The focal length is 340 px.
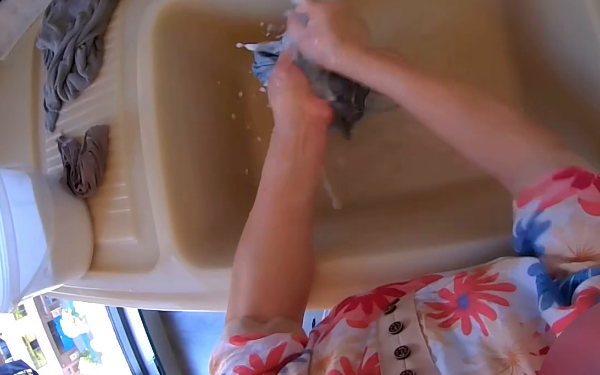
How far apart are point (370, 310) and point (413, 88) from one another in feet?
0.681

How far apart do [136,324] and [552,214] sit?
1.656 metres

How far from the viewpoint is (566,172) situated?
0.599 feet

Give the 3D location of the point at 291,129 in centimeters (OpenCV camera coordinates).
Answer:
(-0.8, -5.6, 33.0)

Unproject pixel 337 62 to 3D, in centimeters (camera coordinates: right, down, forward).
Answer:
(3.7, -12.9, 33.1)

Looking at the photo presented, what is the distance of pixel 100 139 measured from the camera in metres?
0.414

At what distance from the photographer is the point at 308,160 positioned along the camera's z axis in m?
0.334

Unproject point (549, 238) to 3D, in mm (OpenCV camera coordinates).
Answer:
(161, 35, 175)

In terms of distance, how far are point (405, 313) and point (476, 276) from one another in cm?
6.1

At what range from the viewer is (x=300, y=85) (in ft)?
1.110

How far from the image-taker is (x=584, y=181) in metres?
0.173

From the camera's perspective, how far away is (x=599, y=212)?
0.492 feet

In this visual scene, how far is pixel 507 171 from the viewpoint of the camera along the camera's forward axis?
0.245 meters

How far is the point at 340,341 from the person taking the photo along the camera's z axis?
0.236 metres

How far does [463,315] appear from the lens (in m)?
0.200
